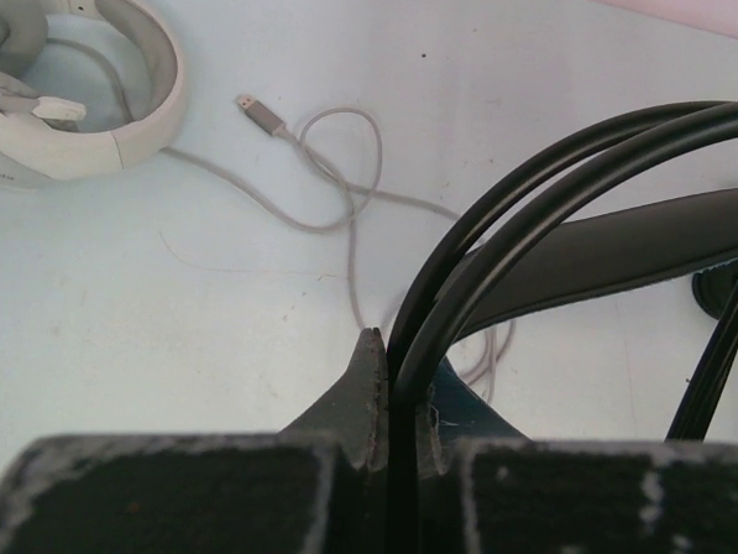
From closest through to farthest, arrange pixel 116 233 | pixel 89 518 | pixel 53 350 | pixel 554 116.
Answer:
pixel 89 518 → pixel 53 350 → pixel 116 233 → pixel 554 116

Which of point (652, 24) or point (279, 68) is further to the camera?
point (652, 24)

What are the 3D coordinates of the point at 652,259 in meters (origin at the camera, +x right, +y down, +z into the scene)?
(0.055, -0.004, 0.099)

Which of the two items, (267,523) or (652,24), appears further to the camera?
(652,24)

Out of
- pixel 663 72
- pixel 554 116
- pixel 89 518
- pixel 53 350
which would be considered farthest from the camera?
pixel 663 72

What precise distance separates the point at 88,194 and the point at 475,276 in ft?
1.49

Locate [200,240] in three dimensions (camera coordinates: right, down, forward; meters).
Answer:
(-0.142, -0.031, 0.465)

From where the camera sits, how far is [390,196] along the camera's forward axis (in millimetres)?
505

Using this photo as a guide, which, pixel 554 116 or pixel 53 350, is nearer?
pixel 53 350

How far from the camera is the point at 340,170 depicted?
0.51m

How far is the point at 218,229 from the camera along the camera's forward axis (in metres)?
0.47

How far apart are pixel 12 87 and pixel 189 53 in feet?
0.56

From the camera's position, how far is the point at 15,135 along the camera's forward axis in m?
0.39

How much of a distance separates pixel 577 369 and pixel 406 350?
432 millimetres

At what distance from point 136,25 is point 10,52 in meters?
0.10

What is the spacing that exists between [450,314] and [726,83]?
725 mm

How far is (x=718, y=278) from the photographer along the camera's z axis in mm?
507

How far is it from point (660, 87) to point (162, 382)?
61.8 centimetres

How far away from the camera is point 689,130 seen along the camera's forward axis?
8.6 centimetres

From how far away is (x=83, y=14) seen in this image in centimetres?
49.2

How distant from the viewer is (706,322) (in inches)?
20.52

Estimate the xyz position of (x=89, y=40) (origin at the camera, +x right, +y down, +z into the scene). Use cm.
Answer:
(-25.1, -21.4, 50.0)

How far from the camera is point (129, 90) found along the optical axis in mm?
493
